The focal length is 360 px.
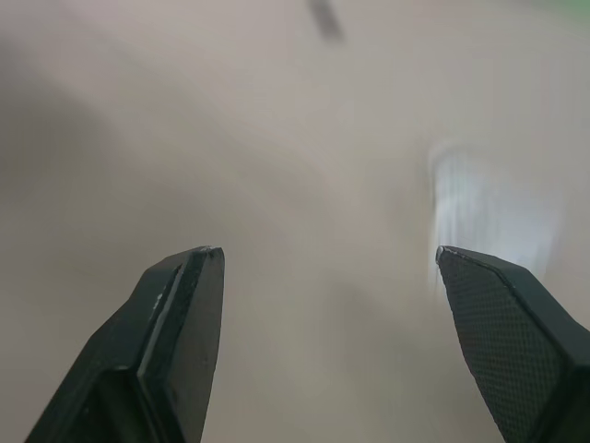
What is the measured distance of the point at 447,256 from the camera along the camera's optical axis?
9.8 cm

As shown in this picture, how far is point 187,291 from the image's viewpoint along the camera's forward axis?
0.07 meters

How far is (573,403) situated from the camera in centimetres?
5.6

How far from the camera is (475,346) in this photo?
0.265 ft

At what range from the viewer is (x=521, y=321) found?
0.07 m

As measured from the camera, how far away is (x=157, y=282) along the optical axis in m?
0.07

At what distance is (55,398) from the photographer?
0.178 ft

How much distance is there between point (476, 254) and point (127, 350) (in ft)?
0.26

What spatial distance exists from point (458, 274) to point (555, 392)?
36mm

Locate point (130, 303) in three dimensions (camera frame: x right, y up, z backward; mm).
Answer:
(-30, -14, -65)

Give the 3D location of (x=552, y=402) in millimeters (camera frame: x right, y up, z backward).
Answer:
(42, -29, -58)

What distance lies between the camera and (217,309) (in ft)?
0.29

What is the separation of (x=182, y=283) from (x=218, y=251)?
0.02 metres

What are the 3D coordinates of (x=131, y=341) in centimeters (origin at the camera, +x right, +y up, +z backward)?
(-2.6, -1.9, -5.7)

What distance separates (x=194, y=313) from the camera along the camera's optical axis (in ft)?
0.23
